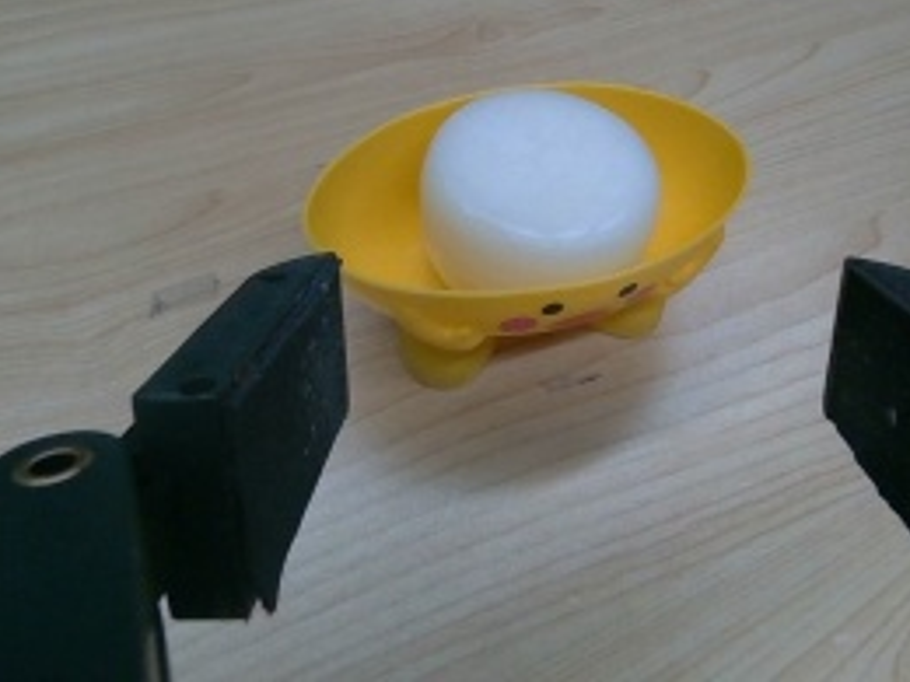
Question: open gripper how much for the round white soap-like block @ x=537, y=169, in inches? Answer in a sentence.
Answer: Width-wise, the round white soap-like block @ x=537, y=169 comes in at 2.5 in.

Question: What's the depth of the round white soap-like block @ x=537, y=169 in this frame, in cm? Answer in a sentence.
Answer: The round white soap-like block @ x=537, y=169 sits 19.7 cm from the camera.

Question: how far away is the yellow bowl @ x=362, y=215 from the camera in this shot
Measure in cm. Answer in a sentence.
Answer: Measured from the camera, the yellow bowl @ x=362, y=215 is 21.3 cm away.

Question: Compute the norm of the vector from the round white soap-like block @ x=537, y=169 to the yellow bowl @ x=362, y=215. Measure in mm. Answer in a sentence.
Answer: The distance of the round white soap-like block @ x=537, y=169 from the yellow bowl @ x=362, y=215 is about 52 mm.

